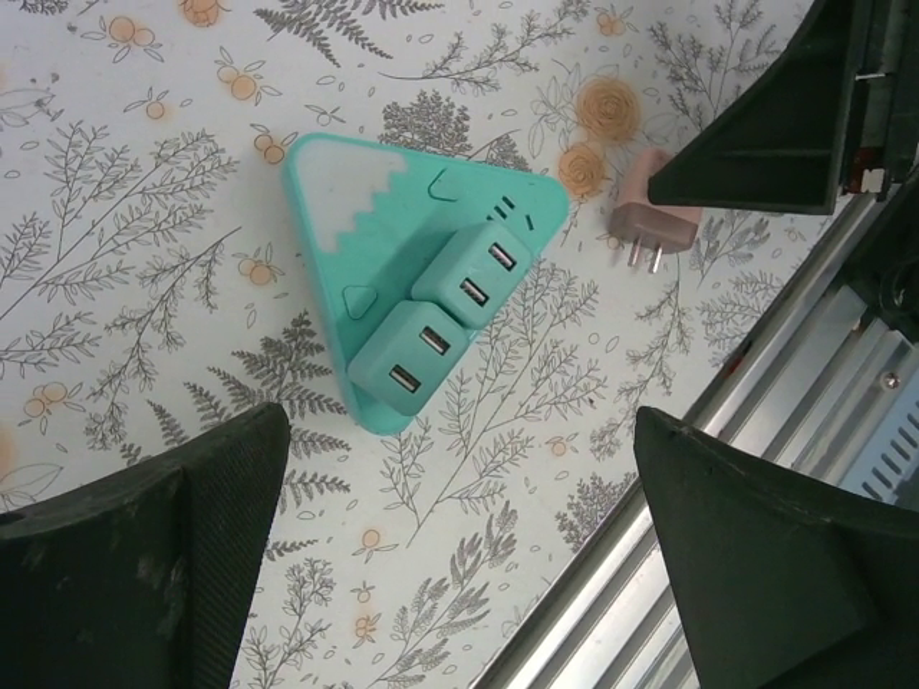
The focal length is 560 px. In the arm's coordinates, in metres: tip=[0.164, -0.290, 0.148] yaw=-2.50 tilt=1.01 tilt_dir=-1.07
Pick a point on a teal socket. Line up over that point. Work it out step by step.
Teal socket: pixel (409, 355)
Going straight down, the gripper lands at: (425, 416)
Offset right in the image ≈ -0.007 m
Offset up in the image ≈ 0.023 m
Image right, in the arm's axes = (cos(yaw), sin(yaw)) = (cos(-2.50), sin(-2.50)) = (-0.801, -0.598)
Image up, in the arm's axes = (-sin(yaw), cos(yaw)) = (0.598, -0.801)
Move = offset right * image right + offset up * image up = -0.007 * (-0.801, -0.598) + 0.023 * (0.598, -0.801) = (0.019, -0.014) m
New position = tip + move = (0.164, -0.290) + (0.019, -0.014) = (0.183, -0.304) m
Length of the move = sqrt(0.019^2 + (-0.014)^2) = 0.024 m
Lined up before the move (within 0.02 m)? 0.024 >= 0.02, so no
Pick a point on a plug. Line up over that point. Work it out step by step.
Plug: pixel (477, 272)
Going straight down, the gripper lands at: (425, 416)
Offset right in the image ≈ 0.018 m
Offset up in the image ≈ 0.055 m
Image right, in the arm's axes = (cos(yaw), sin(yaw)) = (cos(-2.50), sin(-2.50)) = (-0.801, -0.598)
Image up, in the arm's axes = (-sin(yaw), cos(yaw)) = (0.598, -0.801)
Move = offset right * image right + offset up * image up = 0.018 * (-0.801, -0.598) + 0.055 * (0.598, -0.801) = (0.018, -0.055) m
New position = tip + move = (0.164, -0.290) + (0.018, -0.055) = (0.182, -0.345) m
Length of the move = sqrt(0.018^2 + (-0.055)^2) = 0.058 m
Lined up before the move (within 0.02 m)? 0.058 >= 0.02, so no
